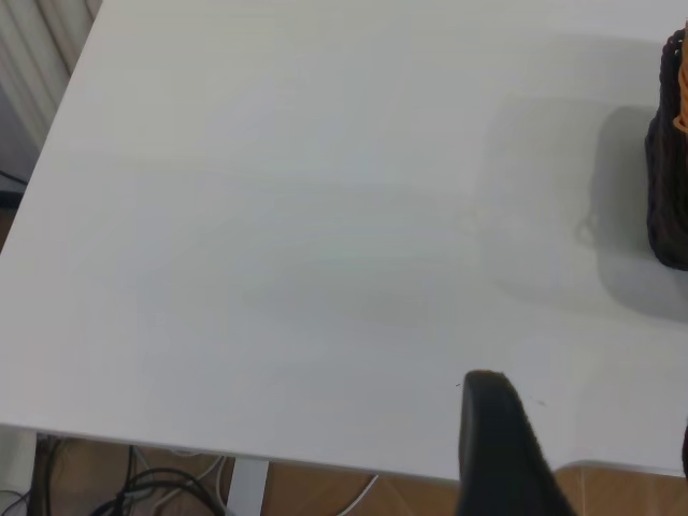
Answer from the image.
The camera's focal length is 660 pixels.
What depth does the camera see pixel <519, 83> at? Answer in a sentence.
From the lens, pixel <519, 83> is about 0.60 meters away.

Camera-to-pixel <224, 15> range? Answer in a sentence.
Pixel <224, 15> sits 0.63 meters from the camera.

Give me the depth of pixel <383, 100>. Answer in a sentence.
Pixel <383, 100> has a depth from the camera of 0.59 meters.

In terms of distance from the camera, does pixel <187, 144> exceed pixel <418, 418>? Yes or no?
Yes.

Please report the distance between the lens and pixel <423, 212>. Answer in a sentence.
Relative to the camera, pixel <423, 212> sits at a depth of 0.54 meters.

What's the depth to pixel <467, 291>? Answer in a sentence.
Pixel <467, 291> has a depth from the camera of 0.51 meters.

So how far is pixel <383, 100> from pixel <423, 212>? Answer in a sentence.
Measured point to point, pixel <383, 100> and pixel <423, 212> are 0.12 meters apart.

